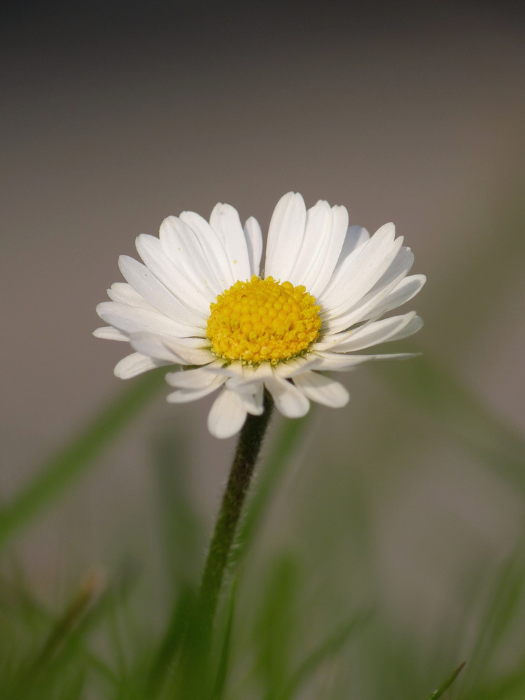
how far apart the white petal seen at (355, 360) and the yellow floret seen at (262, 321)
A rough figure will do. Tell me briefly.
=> About 1 cm, straight-line.
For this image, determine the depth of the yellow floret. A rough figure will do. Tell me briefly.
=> It's about 7 cm away.
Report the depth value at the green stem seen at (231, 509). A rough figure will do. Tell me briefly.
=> 6 cm or so.
